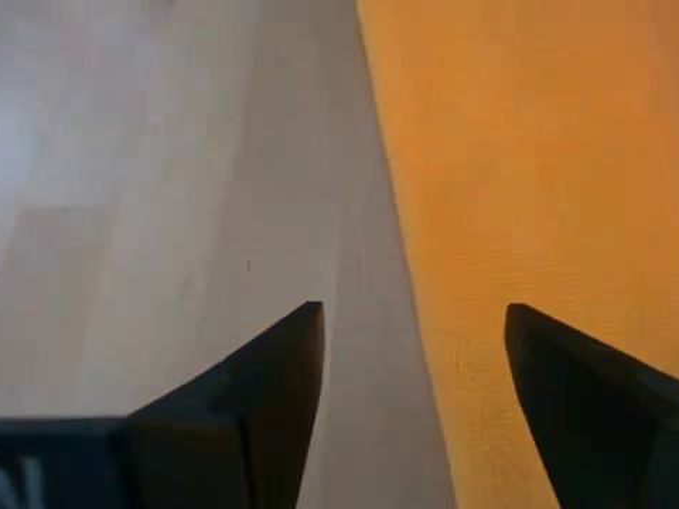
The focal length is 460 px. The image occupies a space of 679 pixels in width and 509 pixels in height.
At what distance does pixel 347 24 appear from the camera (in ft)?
0.69

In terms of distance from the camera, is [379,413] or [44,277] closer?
[379,413]

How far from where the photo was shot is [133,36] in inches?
9.26

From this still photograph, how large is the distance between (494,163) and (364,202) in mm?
52

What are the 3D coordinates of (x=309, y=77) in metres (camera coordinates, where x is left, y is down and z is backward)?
(0.013, -0.078, -0.205)

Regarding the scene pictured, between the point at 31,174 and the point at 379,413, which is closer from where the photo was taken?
the point at 379,413

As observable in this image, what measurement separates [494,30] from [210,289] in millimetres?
159

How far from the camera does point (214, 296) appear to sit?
175 mm

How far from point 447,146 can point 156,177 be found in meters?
0.12

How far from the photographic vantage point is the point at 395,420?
0.15 m

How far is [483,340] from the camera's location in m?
0.15

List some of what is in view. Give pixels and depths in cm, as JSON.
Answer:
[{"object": "cloth", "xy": [603, 184], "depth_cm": 16.0}]

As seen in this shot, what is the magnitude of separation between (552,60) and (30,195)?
0.23 meters

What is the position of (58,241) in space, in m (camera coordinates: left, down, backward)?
(0.115, -0.006, -0.198)

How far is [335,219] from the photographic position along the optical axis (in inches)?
6.97

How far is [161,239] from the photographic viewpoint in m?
0.19

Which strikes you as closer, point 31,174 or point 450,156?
point 450,156

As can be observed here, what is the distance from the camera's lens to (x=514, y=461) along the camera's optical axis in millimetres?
135
